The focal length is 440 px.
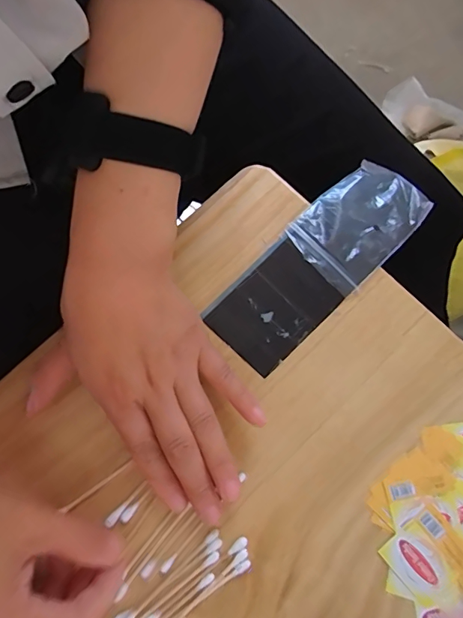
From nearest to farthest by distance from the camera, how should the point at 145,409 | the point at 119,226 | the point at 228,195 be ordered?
the point at 119,226
the point at 145,409
the point at 228,195

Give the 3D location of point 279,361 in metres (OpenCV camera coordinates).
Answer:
(0.031, 0.034, 0.285)

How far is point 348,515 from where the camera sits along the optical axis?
10.39 inches

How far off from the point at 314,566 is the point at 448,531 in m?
0.08

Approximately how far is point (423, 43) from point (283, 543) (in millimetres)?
1135

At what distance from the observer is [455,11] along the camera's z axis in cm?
97.9

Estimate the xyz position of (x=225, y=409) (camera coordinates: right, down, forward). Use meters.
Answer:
(-0.004, 0.061, 0.267)

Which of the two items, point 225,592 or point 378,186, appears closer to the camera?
point 225,592

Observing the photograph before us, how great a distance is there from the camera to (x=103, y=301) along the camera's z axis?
230 millimetres

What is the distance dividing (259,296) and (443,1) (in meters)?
1.09

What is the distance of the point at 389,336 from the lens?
288 millimetres

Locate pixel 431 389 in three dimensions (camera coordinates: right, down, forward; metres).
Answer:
(0.127, 0.051, 0.279)

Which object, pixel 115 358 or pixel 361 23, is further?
pixel 361 23

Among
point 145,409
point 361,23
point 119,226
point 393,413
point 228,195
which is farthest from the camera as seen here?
point 361,23

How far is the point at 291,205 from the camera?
31.1cm

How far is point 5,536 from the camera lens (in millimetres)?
200

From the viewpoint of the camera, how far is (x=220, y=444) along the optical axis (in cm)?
25.3

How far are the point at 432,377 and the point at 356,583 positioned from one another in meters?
0.13

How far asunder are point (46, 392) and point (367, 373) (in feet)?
0.66

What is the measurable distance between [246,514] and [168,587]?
0.195 feet

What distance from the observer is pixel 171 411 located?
0.25m

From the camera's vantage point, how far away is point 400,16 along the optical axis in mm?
1066

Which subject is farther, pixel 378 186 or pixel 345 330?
pixel 378 186
